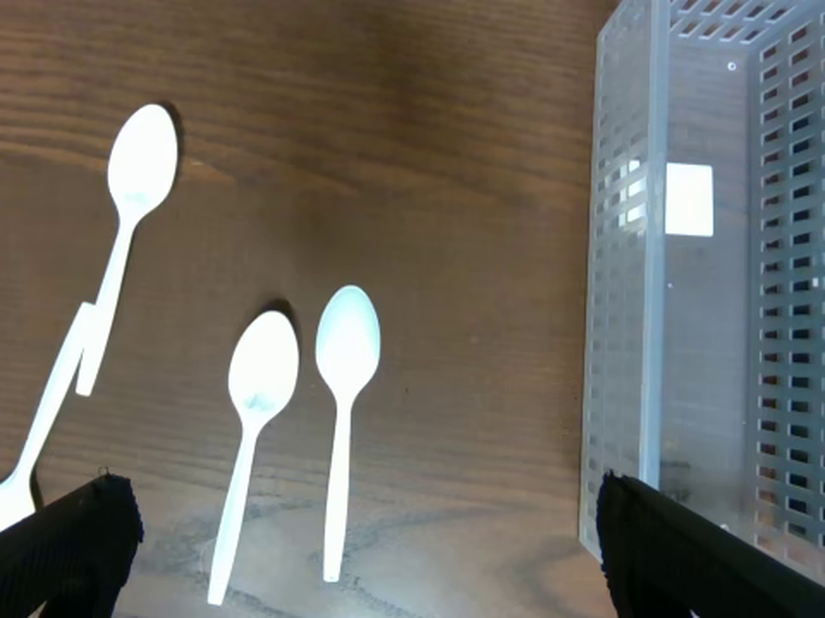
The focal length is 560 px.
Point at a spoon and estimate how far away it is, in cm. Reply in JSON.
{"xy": [141, 170], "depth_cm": 31.9}
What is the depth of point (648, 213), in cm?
26.2
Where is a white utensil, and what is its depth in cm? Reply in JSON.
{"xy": [267, 354], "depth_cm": 31.5}
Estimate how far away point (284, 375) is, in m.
0.32
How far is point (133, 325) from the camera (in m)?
0.32
